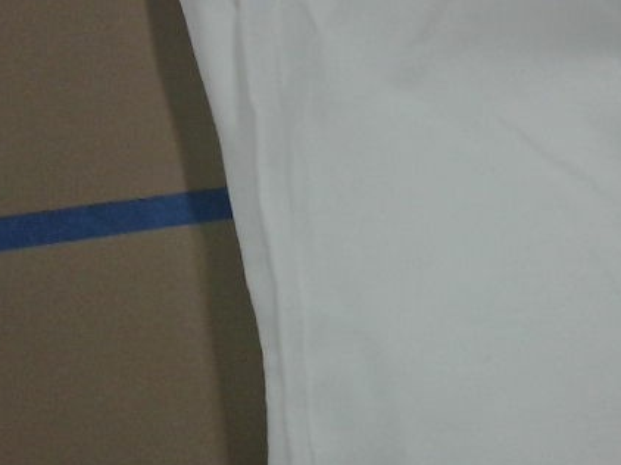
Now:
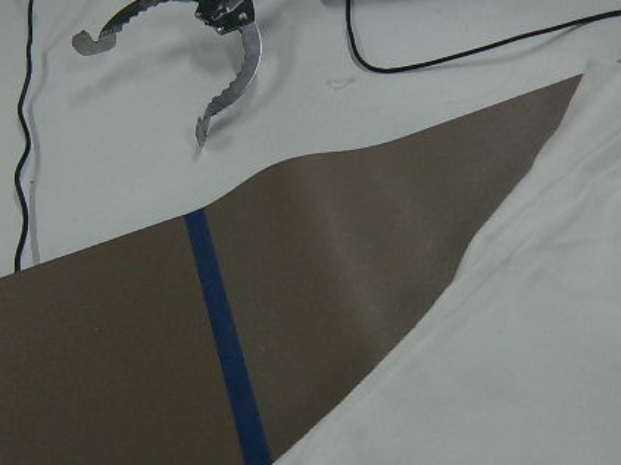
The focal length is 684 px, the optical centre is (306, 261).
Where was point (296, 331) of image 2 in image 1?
out of view
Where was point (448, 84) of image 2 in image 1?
out of view
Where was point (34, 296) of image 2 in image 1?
out of view
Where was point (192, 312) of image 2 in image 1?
out of view
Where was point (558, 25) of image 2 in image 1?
out of view
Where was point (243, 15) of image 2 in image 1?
out of view
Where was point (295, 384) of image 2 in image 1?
out of view
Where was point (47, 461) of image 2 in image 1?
out of view
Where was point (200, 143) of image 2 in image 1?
out of view
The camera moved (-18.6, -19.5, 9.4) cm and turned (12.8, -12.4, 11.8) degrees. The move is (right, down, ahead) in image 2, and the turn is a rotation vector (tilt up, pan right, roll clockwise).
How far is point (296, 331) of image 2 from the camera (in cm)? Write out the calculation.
Same point in image 1: out of view, so can't triangulate
Depth by eye: about 28.2 cm
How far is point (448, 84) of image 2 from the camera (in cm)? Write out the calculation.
Same point in image 1: out of view, so can't triangulate
Depth by eye: about 49.9 cm
